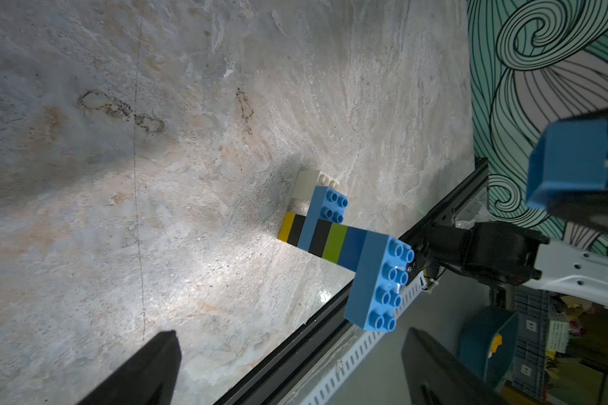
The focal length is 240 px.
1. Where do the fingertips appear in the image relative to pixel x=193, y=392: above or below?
Above.
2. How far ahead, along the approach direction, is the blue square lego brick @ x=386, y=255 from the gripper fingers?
Approximately 3in.
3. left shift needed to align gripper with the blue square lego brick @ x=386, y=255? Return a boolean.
False
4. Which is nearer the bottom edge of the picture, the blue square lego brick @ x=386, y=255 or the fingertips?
The fingertips.
